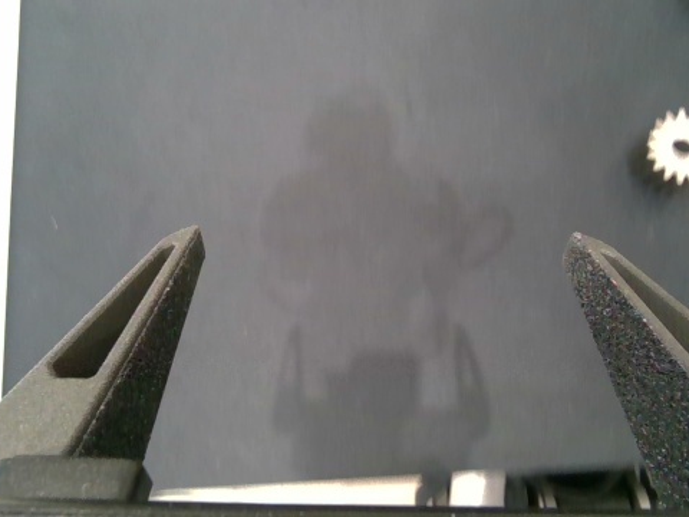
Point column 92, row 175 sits 33.1 cm from the camera.
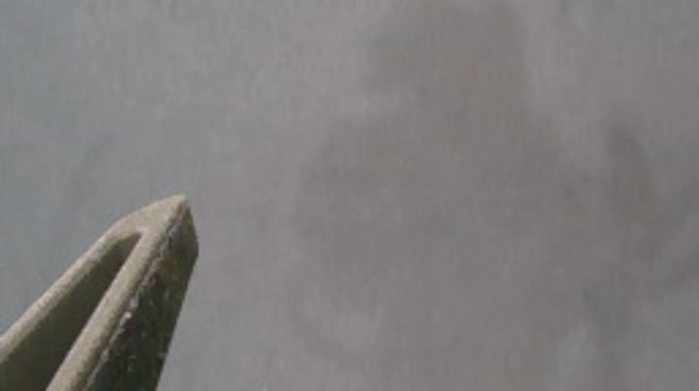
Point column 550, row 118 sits 33.9 cm from the camera.
